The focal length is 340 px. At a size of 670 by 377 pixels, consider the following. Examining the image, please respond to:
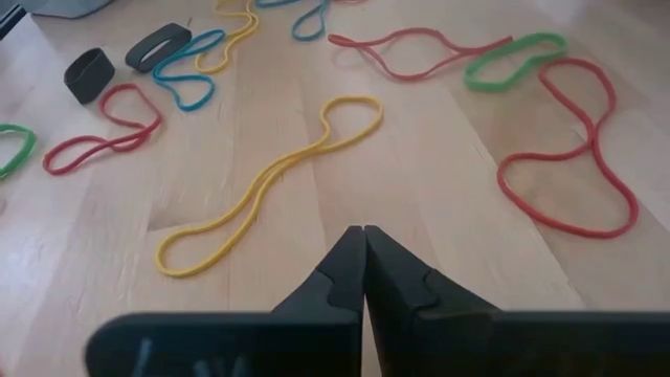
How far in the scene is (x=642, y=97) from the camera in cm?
18.4

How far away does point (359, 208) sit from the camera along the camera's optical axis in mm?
168

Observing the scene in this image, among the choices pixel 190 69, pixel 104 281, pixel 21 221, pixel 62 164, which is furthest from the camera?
pixel 190 69

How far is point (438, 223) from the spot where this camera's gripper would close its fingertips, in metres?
0.06

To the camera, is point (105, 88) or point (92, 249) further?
point (105, 88)

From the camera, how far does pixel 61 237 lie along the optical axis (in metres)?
0.19

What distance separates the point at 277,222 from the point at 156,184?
3.33 inches

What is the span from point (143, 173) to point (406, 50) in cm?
19.6

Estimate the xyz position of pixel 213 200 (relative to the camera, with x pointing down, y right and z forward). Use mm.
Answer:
(8, -66, 186)

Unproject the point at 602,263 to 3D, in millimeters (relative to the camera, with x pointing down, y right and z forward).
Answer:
(31, 107, 134)

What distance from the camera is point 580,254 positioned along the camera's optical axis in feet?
0.45

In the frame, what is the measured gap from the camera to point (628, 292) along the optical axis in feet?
0.41

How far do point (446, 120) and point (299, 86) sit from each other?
10.4 centimetres

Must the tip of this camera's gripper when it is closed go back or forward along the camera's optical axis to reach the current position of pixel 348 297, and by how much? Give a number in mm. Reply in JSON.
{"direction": "back", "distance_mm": 47}

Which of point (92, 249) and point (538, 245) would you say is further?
point (92, 249)

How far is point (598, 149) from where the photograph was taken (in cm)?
16.7

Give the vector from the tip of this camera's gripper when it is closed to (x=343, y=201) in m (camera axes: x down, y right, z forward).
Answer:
(-0.011, -0.006, 0.063)

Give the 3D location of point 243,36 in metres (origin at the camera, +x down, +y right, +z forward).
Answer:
(-0.132, -0.080, 0.296)

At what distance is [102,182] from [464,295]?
0.22 metres

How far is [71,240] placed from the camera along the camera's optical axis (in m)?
0.18

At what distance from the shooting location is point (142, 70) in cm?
28.3

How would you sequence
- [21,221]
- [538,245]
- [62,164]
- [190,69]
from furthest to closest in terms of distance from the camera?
[190,69]
[62,164]
[21,221]
[538,245]

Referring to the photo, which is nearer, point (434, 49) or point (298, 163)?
point (298, 163)

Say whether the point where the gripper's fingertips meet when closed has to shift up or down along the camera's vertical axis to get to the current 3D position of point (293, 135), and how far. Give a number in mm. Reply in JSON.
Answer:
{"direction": "up", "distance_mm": 50}

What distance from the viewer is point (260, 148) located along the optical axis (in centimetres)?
20.6

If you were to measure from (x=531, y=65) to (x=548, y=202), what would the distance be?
0.351 ft

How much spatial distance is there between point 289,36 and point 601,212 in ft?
0.82
